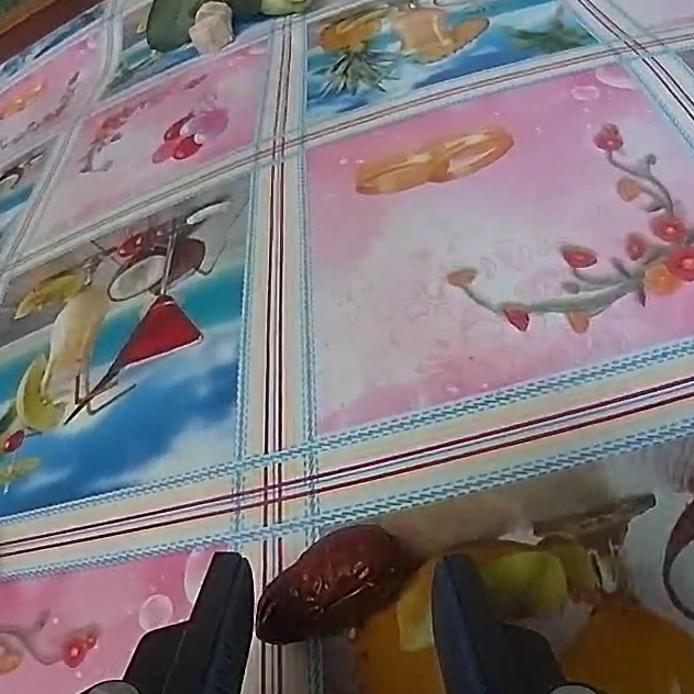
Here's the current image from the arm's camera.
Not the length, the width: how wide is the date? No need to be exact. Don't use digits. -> Two centimetres.
